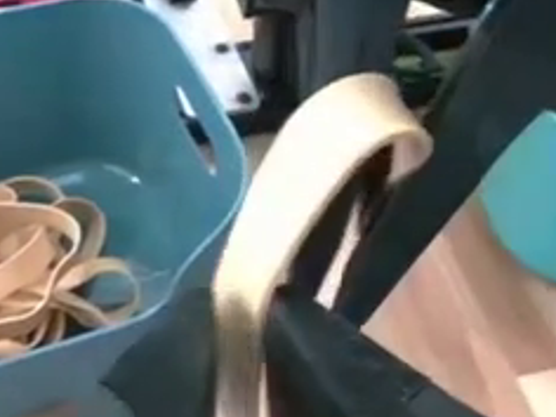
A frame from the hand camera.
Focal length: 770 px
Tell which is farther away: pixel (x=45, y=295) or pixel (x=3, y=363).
pixel (x=45, y=295)
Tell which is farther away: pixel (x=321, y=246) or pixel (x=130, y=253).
pixel (x=130, y=253)
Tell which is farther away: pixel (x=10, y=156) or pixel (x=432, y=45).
pixel (x=432, y=45)
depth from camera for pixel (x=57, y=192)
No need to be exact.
roughly 17 inches
